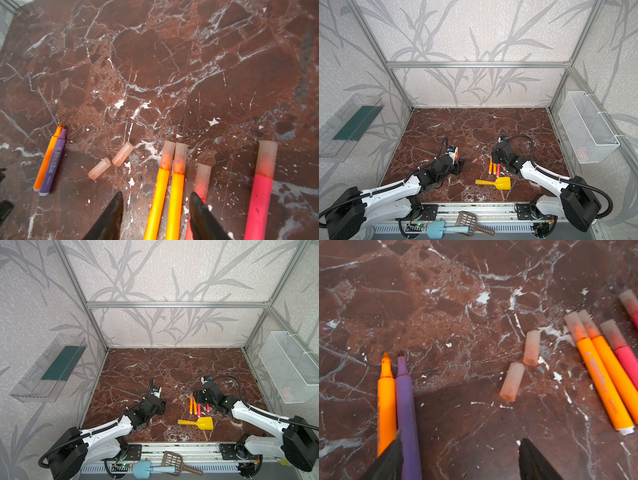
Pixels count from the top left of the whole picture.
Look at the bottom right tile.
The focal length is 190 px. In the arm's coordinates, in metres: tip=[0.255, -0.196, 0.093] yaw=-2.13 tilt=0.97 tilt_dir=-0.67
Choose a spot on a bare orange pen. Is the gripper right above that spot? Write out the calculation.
Bare orange pen: at (386, 402)
Spot straight below the gripper: (444, 451)
Error right in the image ~ -0.052 m
Error up in the image ~ 0.035 m
Image right, in the arm's axes = (cos(yaw), sin(yaw)) = (cos(-2.13), sin(-2.13)) = (-0.531, -0.848)
Image up, in the arm's axes = (-sin(yaw), cos(yaw)) = (0.848, -0.531)
Move = error right * image right + error up * image up = -0.052 * (-0.531, -0.848) + 0.035 * (0.848, -0.531) = (0.057, 0.026) m
Target = tip + move = (0.255, -0.196) + (0.057, 0.026) = (0.312, -0.170) m
Distance to move = sqrt(0.057**2 + 0.026**2) = 0.063 m
Lined up (within 0.02 m)? 0.063 >= 0.02, so no
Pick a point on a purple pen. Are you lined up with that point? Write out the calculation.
Purple pen: at (407, 422)
Spot straight below the gripper: (444, 451)
Error right in the image ~ -0.032 m
Error up in the image ~ 0.020 m
Image right, in the arm's axes = (cos(yaw), sin(yaw)) = (cos(-2.13), sin(-2.13)) = (-0.531, -0.848)
Image up, in the arm's axes = (-sin(yaw), cos(yaw)) = (0.848, -0.531)
Move = error right * image right + error up * image up = -0.032 * (-0.531, -0.848) + 0.020 * (0.848, -0.531) = (0.034, 0.017) m
Target = tip + move = (0.255, -0.196) + (0.034, 0.017) = (0.289, -0.179) m
Distance to move = sqrt(0.034**2 + 0.017**2) = 0.038 m
Lined up (within 0.02 m)? 0.038 >= 0.02, so no
